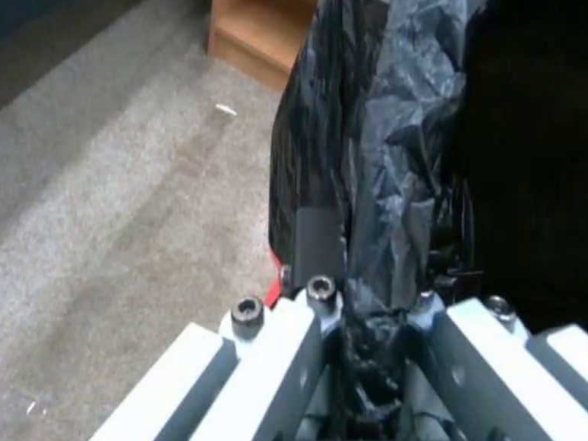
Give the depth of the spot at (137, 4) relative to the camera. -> Somewhere near 95.1 centimetres.
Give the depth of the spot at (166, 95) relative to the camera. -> Somewhere near 81.4 centimetres.
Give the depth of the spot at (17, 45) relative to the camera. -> Somewhere near 76.7 centimetres.
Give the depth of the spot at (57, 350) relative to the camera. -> Somewhere near 50.6 centimetres.
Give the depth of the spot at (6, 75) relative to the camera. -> Somewhere near 72.1 centimetres.
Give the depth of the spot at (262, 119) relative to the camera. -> Somewhere near 85.6 centimetres.
